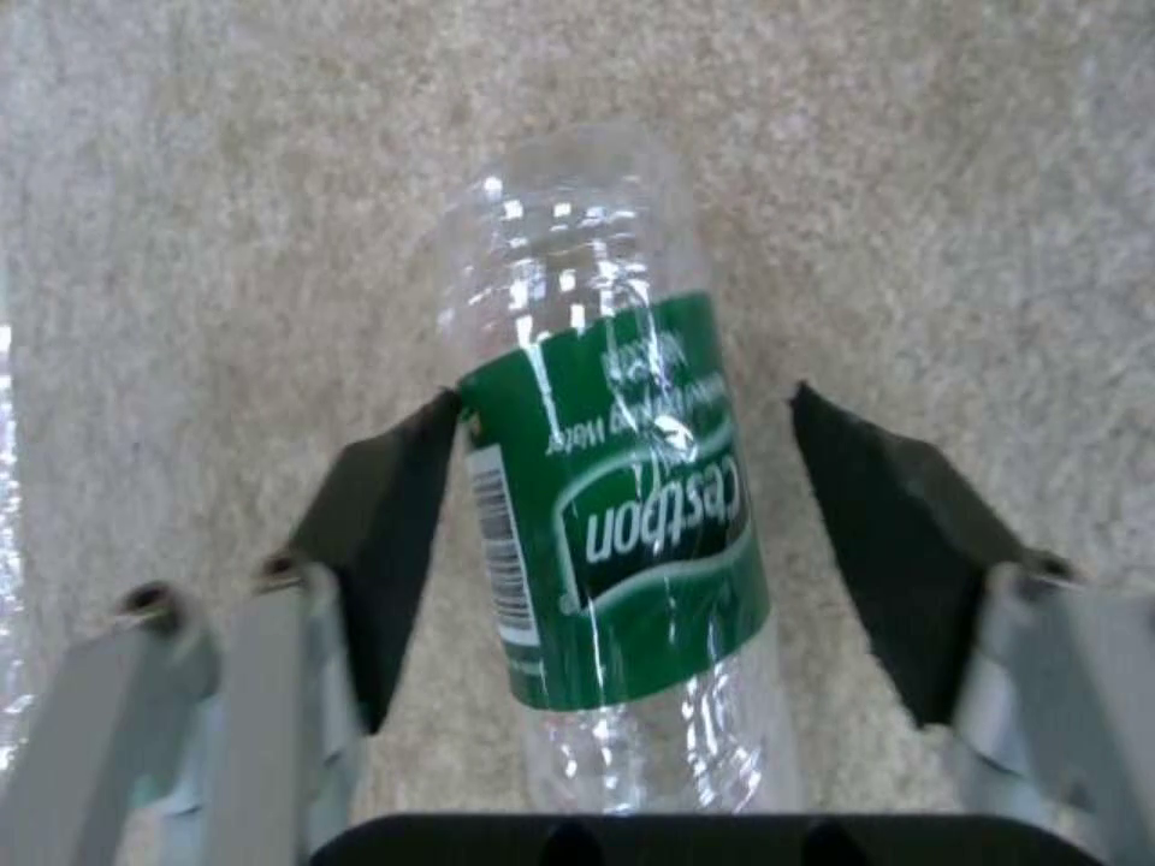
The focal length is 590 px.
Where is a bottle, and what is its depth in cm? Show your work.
Pixel: (635, 416)
Edge pixels: (477, 510), (739, 457)
Apparent size = √((739 - 477)² + (510 - 457)²) = 267 px
Real size ≈ 5.3 cm
Depth = focal length × real size / apparent size = 590 × 5.3 / 267 = 11.7 cm
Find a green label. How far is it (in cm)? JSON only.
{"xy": [623, 567], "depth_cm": 11.0}
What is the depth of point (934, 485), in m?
0.092
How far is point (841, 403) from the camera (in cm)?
14.9
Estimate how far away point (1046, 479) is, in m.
0.136
